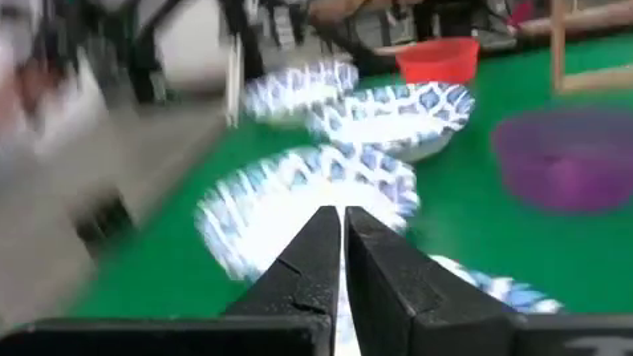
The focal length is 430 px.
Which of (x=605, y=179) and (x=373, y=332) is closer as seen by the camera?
(x=373, y=332)

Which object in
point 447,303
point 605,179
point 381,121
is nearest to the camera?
point 447,303

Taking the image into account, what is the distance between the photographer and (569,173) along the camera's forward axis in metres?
0.323

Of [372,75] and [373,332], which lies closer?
[373,332]

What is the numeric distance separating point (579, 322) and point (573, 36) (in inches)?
30.60

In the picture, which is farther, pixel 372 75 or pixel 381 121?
pixel 372 75

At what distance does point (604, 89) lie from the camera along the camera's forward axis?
502 mm

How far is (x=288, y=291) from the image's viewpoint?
2.59 inches

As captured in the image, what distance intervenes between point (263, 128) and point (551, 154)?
1.288 feet

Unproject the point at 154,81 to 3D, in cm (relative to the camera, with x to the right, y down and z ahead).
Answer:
(-33.5, -20.0, 88.5)

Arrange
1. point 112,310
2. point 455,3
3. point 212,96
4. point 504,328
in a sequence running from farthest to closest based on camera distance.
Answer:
point 212,96
point 455,3
point 112,310
point 504,328

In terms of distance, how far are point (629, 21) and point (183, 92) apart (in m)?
0.808

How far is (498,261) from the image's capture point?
31.0 centimetres

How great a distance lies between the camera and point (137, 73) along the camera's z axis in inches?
34.08

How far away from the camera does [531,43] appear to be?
2.230ft

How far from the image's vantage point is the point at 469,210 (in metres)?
0.367

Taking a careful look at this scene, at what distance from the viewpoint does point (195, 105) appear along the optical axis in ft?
2.826

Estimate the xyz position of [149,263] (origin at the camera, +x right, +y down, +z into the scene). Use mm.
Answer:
(-158, 80, 409)

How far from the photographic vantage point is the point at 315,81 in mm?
720

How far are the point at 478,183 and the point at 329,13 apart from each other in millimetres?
1757

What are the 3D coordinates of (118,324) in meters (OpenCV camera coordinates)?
(-0.016, 0.012, 0.036)

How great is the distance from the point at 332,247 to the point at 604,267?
27.7 cm

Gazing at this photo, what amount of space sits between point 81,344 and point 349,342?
0.833 ft
